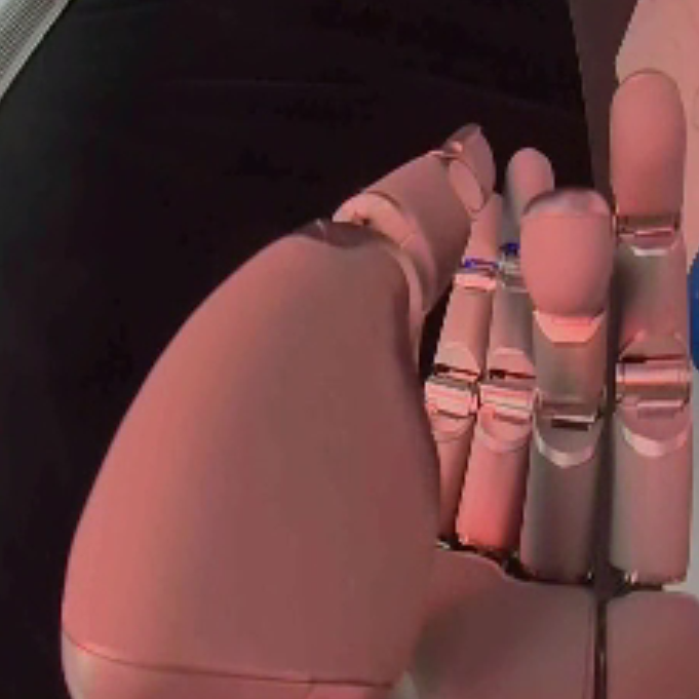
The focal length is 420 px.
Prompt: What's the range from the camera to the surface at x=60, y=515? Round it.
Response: 67 cm

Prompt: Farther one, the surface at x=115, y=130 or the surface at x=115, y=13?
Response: the surface at x=115, y=13

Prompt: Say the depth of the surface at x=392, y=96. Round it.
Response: 81 cm

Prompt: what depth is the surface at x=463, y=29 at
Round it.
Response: 84 cm

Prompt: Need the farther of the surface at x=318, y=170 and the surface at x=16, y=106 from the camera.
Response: the surface at x=16, y=106

